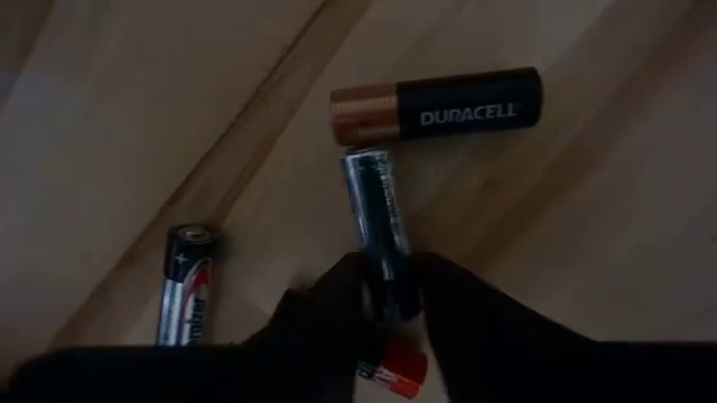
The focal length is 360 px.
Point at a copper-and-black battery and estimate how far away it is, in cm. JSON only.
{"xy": [437, 106], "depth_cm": 8.1}
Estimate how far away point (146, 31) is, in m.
0.093
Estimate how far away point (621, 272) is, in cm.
9.9
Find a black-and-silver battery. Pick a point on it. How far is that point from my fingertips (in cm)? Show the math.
Where the fingertips would meet: pixel (394, 268), depth ≈ 11.0 cm
Black-and-silver battery: pixel (185, 296), depth ≈ 10.3 cm
Ahead = object depth − fingertip depth = 10.3 − 11.0 = -0.7 cm
Right of the fingertips ≈ -6.0 cm
Down from the fingertips ≈ 0.7 cm
Straight-line distance = √(ahead² + right² + down²) = √((-0.7)² + (-6.0)² + 0.7²) = 6.1 cm
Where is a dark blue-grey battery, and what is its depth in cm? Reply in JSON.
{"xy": [380, 228], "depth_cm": 8.8}
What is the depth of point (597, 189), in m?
0.093
